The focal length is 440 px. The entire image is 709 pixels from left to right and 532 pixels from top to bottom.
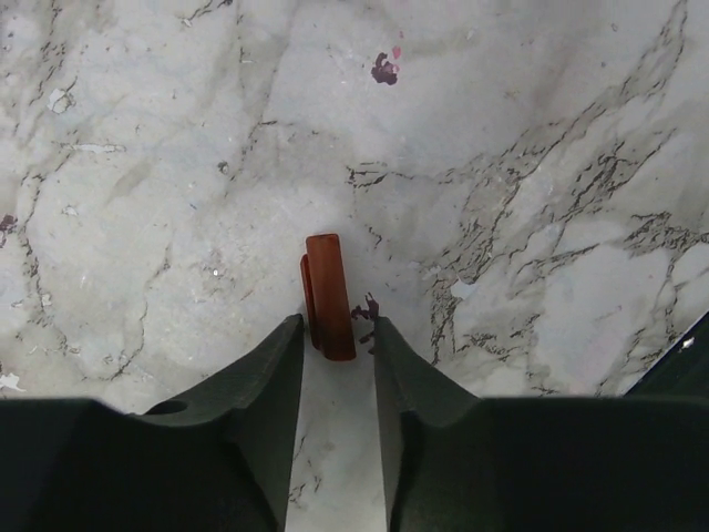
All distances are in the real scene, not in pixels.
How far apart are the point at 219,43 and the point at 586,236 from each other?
13.6 cm

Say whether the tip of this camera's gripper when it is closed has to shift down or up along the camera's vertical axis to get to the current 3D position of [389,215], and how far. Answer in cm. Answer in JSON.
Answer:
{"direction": "up", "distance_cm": 3.8}

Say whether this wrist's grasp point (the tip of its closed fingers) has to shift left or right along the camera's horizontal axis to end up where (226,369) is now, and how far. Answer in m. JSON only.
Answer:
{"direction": "left", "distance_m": 0.023}

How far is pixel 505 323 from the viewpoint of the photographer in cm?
15.2

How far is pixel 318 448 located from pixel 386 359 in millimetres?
74

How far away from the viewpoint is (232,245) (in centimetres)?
14.7

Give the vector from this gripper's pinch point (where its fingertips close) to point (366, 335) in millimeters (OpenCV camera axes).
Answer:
(10, 4, 4)

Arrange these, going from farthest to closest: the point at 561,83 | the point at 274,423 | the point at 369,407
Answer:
the point at 369,407
the point at 561,83
the point at 274,423

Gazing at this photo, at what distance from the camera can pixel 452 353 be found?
0.506ft

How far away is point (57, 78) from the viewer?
0.137 m

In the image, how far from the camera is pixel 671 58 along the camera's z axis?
13.7cm

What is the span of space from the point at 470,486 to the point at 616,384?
150 mm

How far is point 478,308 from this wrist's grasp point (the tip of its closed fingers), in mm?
49

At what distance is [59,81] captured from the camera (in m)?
0.138

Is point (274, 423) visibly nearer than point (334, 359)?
Yes

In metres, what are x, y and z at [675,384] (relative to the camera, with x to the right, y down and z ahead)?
(0.116, 0.041, 0.157)

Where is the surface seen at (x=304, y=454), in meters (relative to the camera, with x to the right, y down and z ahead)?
(-0.020, 0.069, 0.162)

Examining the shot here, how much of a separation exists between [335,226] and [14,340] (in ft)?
0.400

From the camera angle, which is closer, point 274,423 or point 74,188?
point 274,423

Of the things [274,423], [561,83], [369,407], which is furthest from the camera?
[369,407]

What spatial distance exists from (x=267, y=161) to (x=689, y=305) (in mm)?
154

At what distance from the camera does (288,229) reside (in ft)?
0.480

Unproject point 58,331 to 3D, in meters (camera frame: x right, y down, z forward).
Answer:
(-0.107, 0.022, 0.153)

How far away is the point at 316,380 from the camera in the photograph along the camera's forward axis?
0.156 meters

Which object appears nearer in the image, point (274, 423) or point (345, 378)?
point (274, 423)

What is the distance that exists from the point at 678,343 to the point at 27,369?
0.771 feet

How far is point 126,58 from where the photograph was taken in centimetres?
13.6
